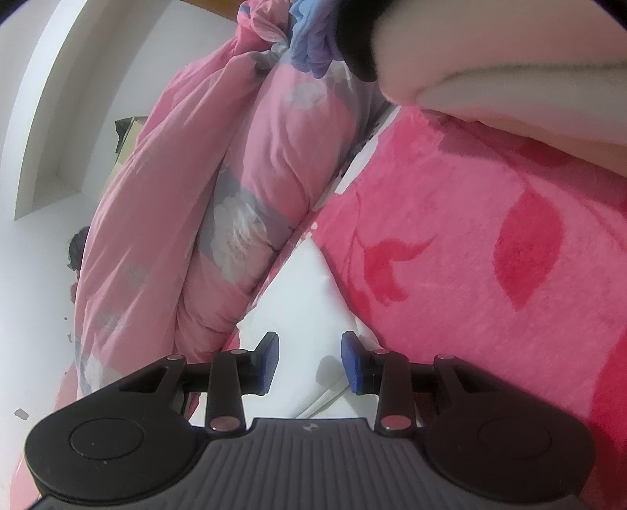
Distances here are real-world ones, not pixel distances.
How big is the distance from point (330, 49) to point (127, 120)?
1.987 meters

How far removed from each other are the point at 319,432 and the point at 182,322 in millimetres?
489

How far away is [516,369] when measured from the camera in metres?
0.081

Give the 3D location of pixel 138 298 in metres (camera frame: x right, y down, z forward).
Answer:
(-0.277, 0.044, 0.404)

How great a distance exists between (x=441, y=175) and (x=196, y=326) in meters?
0.450

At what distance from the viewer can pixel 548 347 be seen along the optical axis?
0.073 m

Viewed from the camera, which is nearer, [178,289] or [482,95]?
[482,95]

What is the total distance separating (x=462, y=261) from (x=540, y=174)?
0.063 m

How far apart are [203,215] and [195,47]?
2166 mm

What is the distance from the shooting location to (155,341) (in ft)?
1.486

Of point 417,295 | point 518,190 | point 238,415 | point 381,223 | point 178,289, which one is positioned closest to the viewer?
point 238,415

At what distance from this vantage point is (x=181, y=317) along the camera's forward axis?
0.479 metres

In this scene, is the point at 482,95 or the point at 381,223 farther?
the point at 381,223

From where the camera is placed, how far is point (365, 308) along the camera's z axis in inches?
7.61

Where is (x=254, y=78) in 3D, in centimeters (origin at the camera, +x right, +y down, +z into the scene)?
(-9.7, -32.1, 40.5)

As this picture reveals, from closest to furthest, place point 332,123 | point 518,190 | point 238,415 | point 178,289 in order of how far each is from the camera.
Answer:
point 238,415
point 518,190
point 332,123
point 178,289

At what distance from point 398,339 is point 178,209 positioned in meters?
0.377

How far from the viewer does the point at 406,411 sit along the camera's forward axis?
6.3cm

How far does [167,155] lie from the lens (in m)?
0.363

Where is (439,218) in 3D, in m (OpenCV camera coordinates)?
(0.080, -0.033, 0.170)

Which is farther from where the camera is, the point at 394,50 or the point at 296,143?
the point at 296,143

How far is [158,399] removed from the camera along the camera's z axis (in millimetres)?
61

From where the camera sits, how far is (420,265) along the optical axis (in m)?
0.165
